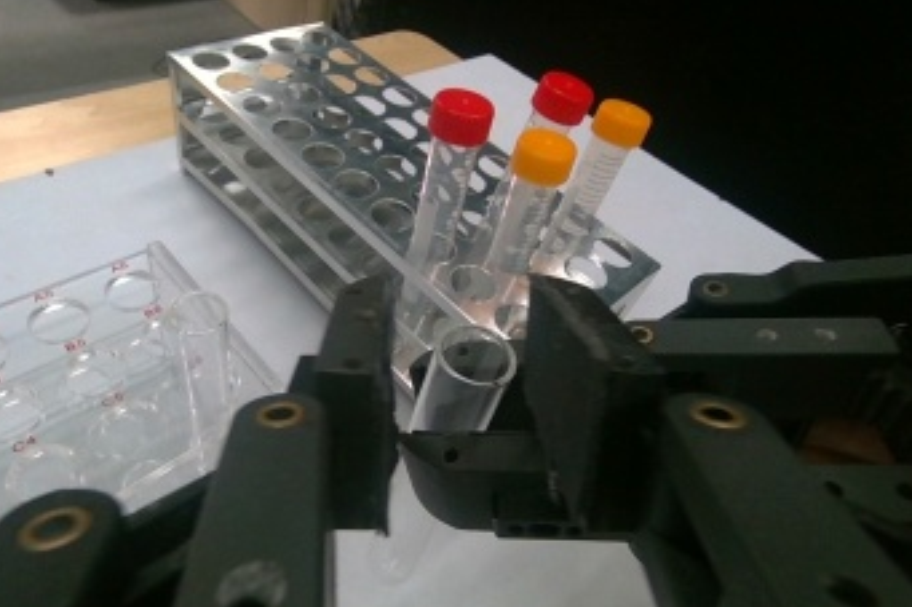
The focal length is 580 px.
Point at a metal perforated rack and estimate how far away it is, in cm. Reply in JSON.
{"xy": [300, 118], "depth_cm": 27.4}
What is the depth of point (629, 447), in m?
0.073
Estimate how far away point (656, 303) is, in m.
0.352
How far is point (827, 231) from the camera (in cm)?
83.2
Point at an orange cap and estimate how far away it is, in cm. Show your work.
Location: (624, 121)
Edge pixels: (596, 110), (646, 136)
Apparent span = √((646 − 596)² + (136 − 110)²) = 56 px
Real span ≈ 2.2 cm
Distance = focal length × real span ÷ apparent span = 580 × 2.2 ÷ 56 = 22.8 cm
